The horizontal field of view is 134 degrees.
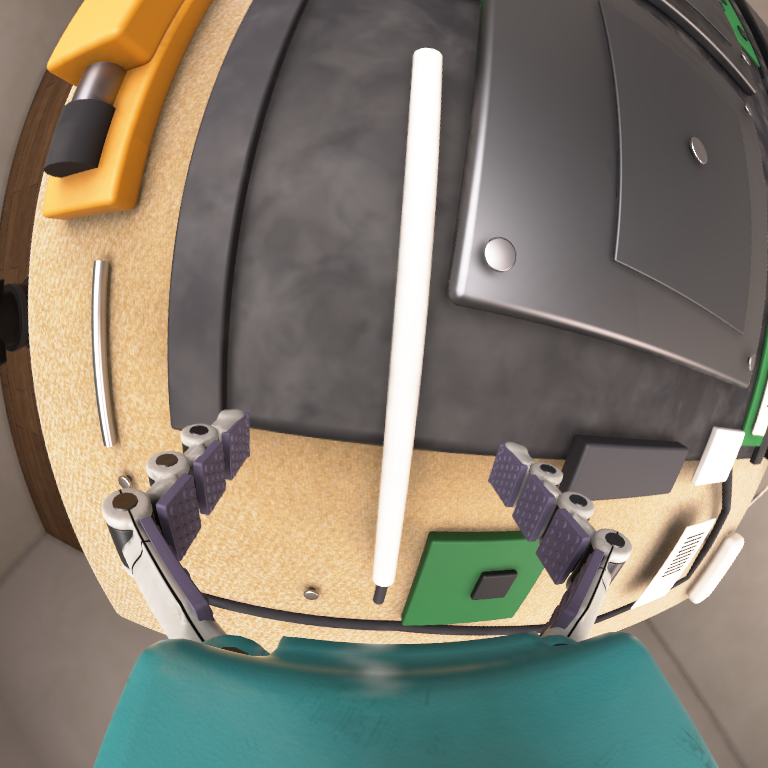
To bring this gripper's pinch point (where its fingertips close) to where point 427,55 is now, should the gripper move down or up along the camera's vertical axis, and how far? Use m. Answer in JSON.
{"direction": "up", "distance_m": 0.222}

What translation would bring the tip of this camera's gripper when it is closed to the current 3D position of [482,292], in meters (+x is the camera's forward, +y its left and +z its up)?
(0.015, -0.055, 0.078)

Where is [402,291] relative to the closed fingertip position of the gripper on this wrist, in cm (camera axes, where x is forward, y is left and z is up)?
(1.9, -1.3, 7.8)

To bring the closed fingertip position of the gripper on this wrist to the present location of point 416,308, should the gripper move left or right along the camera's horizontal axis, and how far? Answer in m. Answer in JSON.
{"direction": "right", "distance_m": 0.020}

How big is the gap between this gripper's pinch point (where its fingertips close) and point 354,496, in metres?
0.126

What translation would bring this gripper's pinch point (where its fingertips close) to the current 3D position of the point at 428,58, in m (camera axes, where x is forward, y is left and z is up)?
(-0.024, -0.030, 0.219)

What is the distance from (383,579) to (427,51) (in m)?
0.359

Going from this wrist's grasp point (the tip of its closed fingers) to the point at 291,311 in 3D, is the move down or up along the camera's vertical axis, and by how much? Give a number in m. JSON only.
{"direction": "up", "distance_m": 0.072}

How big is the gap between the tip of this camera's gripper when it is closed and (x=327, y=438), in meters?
0.071

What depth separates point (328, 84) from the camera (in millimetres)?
139

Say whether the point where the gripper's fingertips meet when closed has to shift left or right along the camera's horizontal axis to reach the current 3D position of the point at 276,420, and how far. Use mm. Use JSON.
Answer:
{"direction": "left", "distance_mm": 64}

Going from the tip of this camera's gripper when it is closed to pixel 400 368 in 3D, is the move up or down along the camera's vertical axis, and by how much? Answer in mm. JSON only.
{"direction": "up", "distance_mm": 39}

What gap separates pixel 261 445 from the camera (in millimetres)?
238

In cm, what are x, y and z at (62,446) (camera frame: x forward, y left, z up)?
(22.8, 34.7, -6.7)

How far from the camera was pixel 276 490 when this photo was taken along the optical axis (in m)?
0.250

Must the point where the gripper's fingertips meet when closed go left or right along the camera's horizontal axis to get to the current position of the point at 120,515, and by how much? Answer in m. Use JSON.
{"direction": "left", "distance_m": 0.062}

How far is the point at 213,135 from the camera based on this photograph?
0.134 meters

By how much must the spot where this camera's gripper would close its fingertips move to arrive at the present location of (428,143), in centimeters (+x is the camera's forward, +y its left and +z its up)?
(-0.6, -2.7, 15.8)
